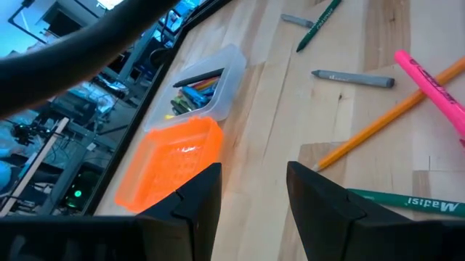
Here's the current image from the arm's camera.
Input: If I tell someone to run a cable straight from the camera to one object, which needs more cable, the green marker at [317, 24] or the pink highlighter at [449, 106]?
Output: the green marker
Input: If a gripper meant to grasp the leftmost of the green marker at [317, 24] or the orange pencil at [414, 98] in the image slipped onto the other one, which did it end up grasping?
Output: the orange pencil
Input: From the camera's view, which side of the orange pencil at [414, 98] faces away from the green marker at [317, 24], right or left, so a sideways reach there won't hit the green marker at [317, 24]?
Output: right
Input: Would the lens need a shorter focus distance for the green marker at [317, 24] than for the orange pencil at [414, 98]?
Output: no
Input: If you pull the pink highlighter at [449, 106] toward the centre of the photo, on which side of it are you, right or left?
Output: left
Input: A horizontal line sweeps up the photo from the bottom edge. Which of the orange pencil at [414, 98] or the green marker at [317, 24] does it touch first?
Output: the orange pencil
